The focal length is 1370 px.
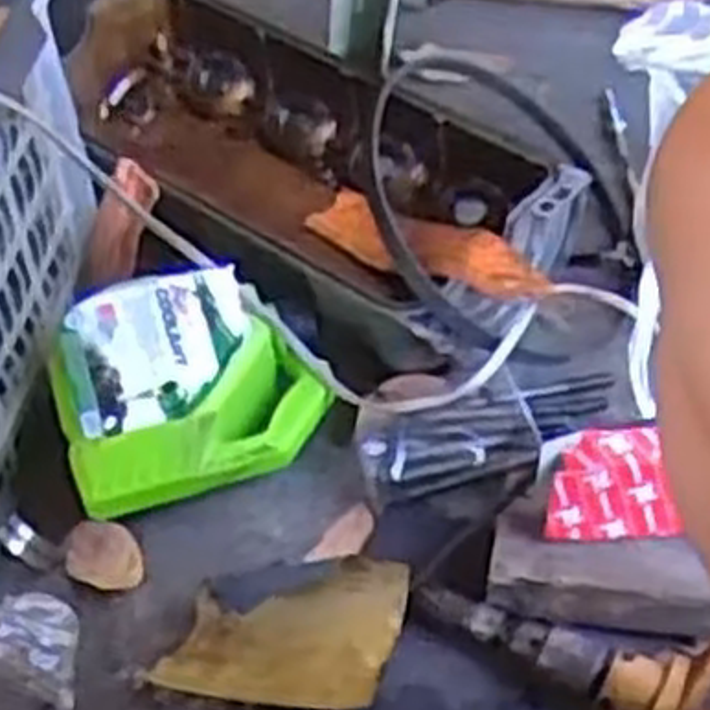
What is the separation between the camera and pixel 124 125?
3.655 ft

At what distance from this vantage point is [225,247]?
0.933 metres

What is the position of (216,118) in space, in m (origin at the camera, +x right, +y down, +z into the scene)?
(-0.112, -0.190, 1.118)

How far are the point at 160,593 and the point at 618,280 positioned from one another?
15.94 inches

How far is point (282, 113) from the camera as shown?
110.6 cm

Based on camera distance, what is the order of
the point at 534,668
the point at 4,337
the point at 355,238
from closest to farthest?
the point at 534,668 → the point at 4,337 → the point at 355,238

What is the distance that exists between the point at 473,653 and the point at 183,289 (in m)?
0.291

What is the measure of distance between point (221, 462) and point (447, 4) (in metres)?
0.532

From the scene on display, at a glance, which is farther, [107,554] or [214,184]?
[214,184]

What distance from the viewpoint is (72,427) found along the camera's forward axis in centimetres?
85.6

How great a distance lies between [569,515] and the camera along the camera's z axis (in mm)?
813

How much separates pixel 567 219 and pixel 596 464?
0.661 feet

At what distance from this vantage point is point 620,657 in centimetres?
77.8

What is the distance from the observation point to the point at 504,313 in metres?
0.897

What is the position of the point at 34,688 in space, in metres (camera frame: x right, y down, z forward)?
(-0.189, 0.197, 0.803)

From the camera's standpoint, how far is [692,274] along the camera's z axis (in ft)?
1.369

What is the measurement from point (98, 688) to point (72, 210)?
32.2cm

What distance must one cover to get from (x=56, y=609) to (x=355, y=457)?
0.735 ft

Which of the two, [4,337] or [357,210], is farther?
[357,210]

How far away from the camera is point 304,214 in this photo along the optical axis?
3.348 feet

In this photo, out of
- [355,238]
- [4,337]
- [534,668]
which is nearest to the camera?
[534,668]

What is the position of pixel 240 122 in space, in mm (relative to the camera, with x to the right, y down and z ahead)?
(-91, -184, 1097)
